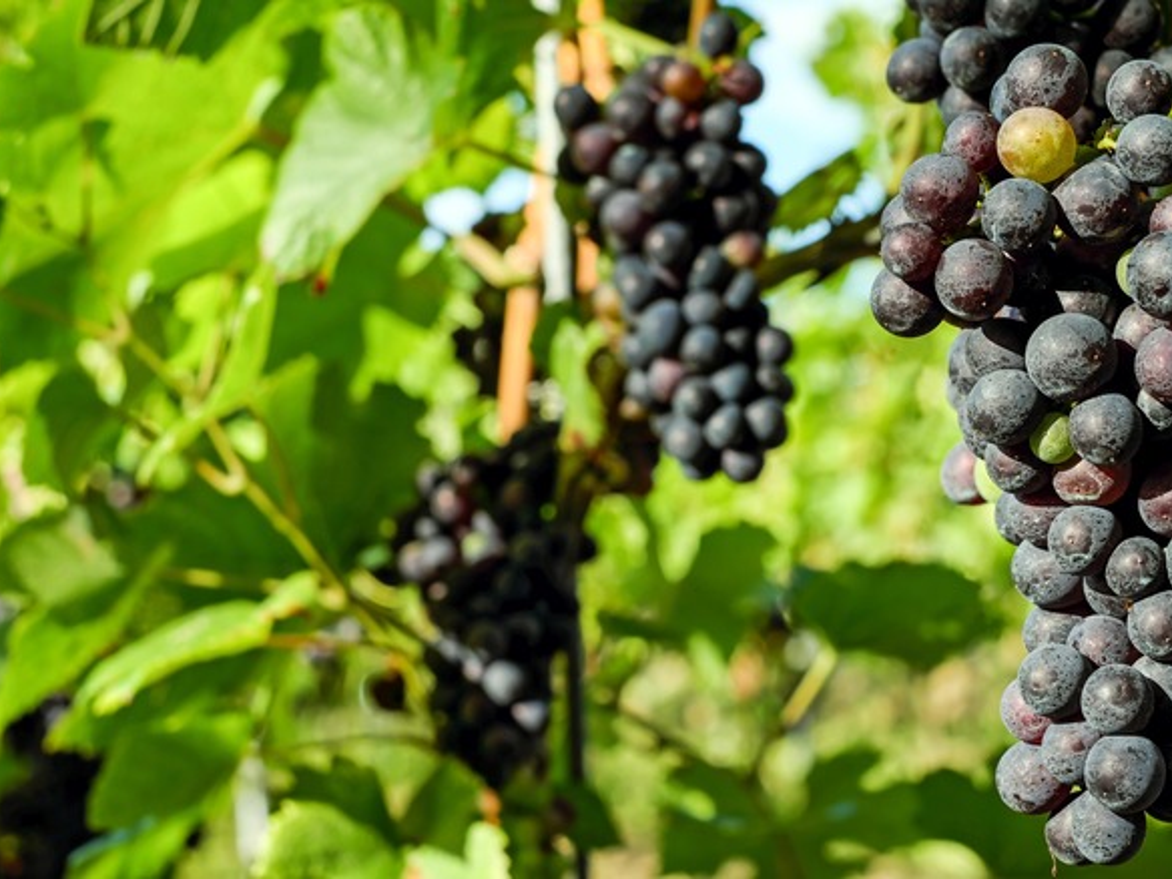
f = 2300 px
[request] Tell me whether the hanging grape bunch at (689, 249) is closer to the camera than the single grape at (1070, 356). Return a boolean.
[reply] False
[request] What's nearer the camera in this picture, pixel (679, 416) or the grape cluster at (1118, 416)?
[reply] grape cluster at (1118, 416)
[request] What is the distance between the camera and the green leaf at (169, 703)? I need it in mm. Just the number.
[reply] 822
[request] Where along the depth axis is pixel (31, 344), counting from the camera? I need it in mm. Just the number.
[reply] 819
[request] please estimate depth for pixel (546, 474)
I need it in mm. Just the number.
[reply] 783
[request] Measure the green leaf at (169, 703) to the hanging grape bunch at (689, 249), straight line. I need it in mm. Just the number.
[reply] 265
